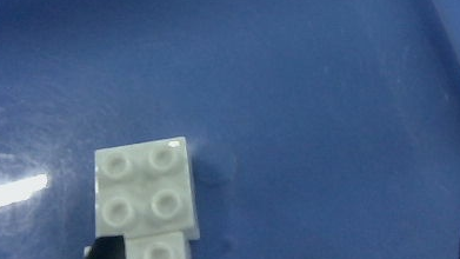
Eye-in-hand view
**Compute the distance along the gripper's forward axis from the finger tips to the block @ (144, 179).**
Approximately 2.9 centimetres.

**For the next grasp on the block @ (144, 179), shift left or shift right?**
Left, as far as I can tell.

